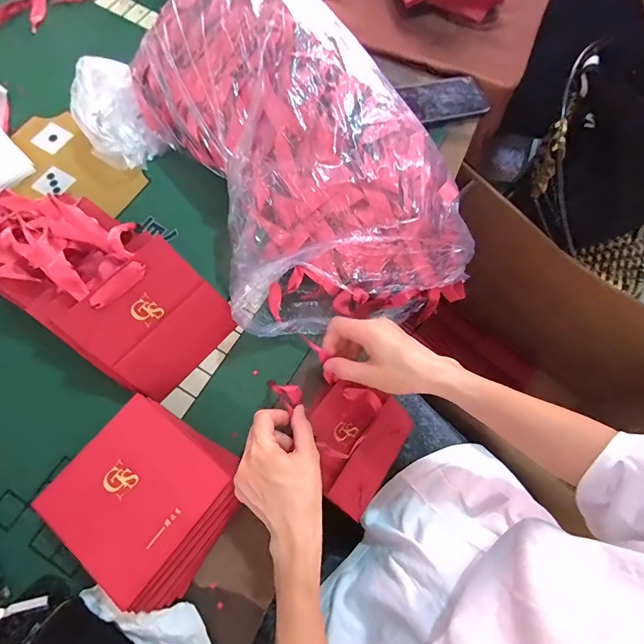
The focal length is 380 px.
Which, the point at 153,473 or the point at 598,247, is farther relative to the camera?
the point at 598,247

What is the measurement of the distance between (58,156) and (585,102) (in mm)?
836

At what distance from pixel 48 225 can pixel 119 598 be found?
1.283ft

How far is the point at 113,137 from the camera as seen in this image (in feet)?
1.695

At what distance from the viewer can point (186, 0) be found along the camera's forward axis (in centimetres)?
47.4

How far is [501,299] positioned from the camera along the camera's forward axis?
0.849 m

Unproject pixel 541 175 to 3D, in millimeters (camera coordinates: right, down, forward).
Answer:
(360, -241, 622)

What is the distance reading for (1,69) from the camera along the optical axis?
57.4cm

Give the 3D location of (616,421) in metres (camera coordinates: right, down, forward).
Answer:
(0.649, 0.219, 0.832)

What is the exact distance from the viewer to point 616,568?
0.289 m

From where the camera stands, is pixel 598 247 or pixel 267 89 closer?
pixel 267 89

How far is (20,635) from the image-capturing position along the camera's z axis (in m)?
0.360

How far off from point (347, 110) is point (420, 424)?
409 mm

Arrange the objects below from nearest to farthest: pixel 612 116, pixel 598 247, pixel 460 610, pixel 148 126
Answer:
pixel 460 610 → pixel 148 126 → pixel 612 116 → pixel 598 247

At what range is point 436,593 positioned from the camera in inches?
15.57

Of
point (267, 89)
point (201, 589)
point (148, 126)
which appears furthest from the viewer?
point (148, 126)

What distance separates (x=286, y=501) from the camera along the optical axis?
0.334m

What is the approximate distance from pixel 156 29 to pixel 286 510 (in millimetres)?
590

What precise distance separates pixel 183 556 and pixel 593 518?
0.416 metres

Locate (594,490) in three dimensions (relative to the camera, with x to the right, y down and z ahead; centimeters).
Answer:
(27.1, 16.7, 37.6)

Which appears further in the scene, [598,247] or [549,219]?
[598,247]

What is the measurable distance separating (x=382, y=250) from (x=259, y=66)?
0.823ft

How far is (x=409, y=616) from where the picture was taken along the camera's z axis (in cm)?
38.9
